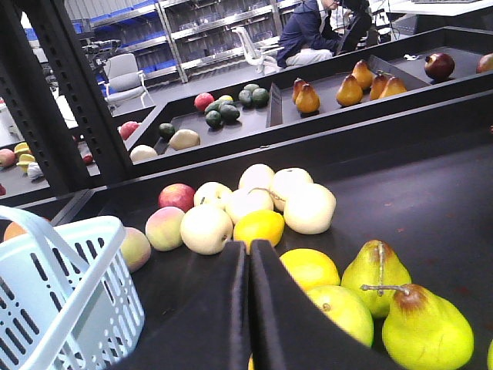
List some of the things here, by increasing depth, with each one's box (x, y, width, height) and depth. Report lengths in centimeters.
- green pear: [363, 284, 111, 86], 33.3 cm
- white plastic basket: [0, 206, 144, 164], 35.3 cm
- green pear: [340, 240, 71, 78], 40.4 cm
- yellow lemon: [280, 248, 60, 43], 45.5 cm
- yellow lemon: [233, 210, 51, 44], 58.1 cm
- peach: [120, 227, 32, 46], 63.3 cm
- peach: [145, 207, 40, 44], 65.8 cm
- red apple: [158, 183, 38, 29], 74.3 cm
- brown pear: [379, 76, 28, 23], 96.1 cm
- brown pear: [370, 73, 19, 27], 101.9 cm
- red apple: [424, 52, 31, 30], 108.9 cm
- brown pear: [336, 74, 27, 33], 112.0 cm
- brown pear: [296, 83, 24, 31], 115.0 cm
- brown pear: [351, 59, 23, 31], 121.0 cm
- brown pear: [292, 78, 15, 25], 122.9 cm
- red apple: [119, 121, 21, 19], 139.8 cm
- red apple: [194, 92, 20, 20], 151.7 cm

